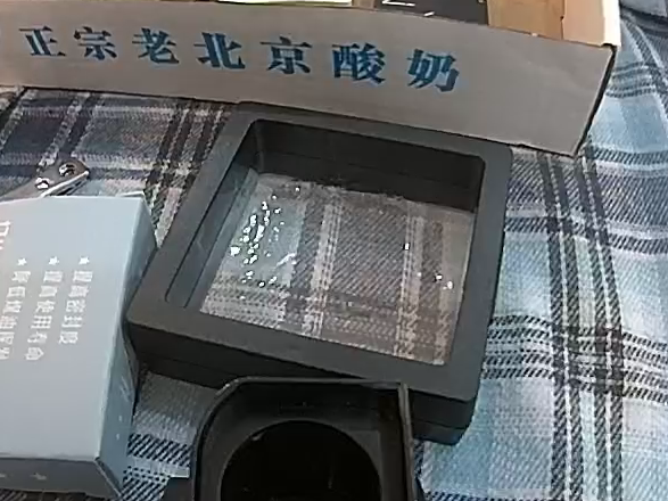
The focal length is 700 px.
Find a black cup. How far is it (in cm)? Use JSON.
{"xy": [305, 489], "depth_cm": 10.8}
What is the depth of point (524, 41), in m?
0.149
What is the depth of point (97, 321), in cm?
13.3
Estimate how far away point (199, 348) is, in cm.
13.5
